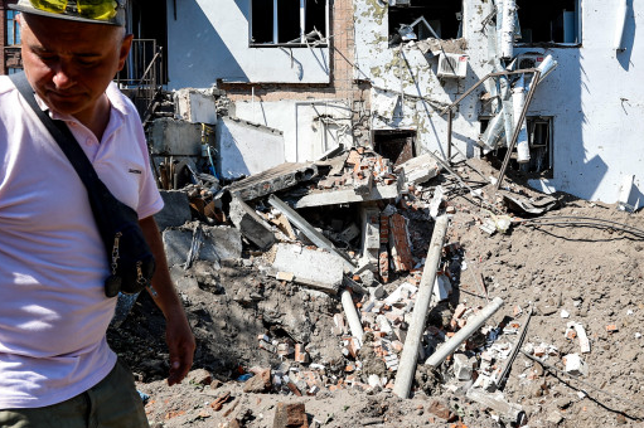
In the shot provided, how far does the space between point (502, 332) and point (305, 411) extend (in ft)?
17.0

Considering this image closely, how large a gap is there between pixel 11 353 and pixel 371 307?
7.23 meters

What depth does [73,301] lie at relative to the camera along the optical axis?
69.5 inches

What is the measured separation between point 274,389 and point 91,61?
5.29 metres

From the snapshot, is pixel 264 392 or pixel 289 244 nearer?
pixel 264 392

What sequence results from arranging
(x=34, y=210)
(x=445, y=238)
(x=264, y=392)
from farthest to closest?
(x=445, y=238)
(x=264, y=392)
(x=34, y=210)

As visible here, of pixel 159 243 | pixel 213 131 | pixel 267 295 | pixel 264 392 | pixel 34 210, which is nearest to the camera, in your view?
pixel 34 210

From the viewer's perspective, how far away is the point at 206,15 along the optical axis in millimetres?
14452

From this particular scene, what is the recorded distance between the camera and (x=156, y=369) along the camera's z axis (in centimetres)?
564

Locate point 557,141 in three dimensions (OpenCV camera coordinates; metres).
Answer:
(5.31, -1.63, 15.02)

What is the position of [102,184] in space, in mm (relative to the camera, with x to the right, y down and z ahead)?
(-624, -84, 1835)

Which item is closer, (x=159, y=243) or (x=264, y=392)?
(x=159, y=243)

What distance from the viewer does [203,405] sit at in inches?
170

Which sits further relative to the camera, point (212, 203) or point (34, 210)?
point (212, 203)

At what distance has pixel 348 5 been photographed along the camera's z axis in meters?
14.7

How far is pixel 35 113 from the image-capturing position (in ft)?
5.64

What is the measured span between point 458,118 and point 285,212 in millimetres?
6600

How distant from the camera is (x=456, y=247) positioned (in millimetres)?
10131

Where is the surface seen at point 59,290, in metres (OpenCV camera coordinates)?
(-0.71, 0.21, 1.73)

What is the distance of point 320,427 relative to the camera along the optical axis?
4.00 meters

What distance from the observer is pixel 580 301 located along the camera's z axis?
8.77 metres

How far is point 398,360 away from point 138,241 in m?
6.22

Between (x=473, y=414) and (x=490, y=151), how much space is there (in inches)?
361
